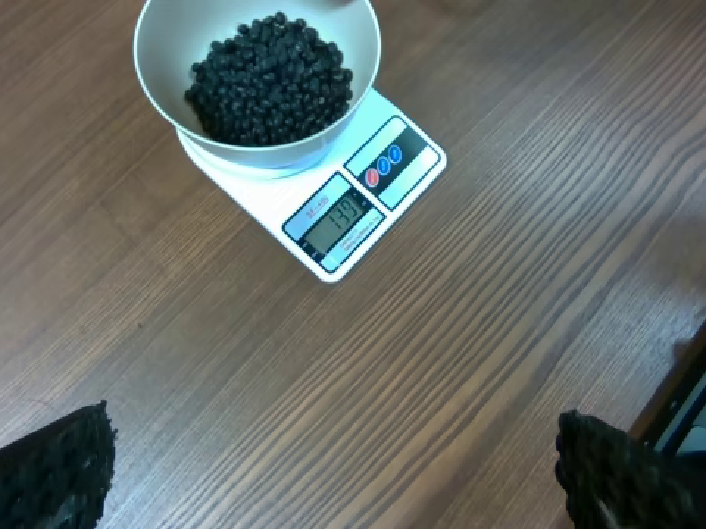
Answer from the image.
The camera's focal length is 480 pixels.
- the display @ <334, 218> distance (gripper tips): 29.6 centimeters
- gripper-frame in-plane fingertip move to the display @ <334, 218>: left: 0.9 centimeters; down: 6.2 centimeters
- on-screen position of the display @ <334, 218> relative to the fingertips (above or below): above
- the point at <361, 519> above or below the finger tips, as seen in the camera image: below
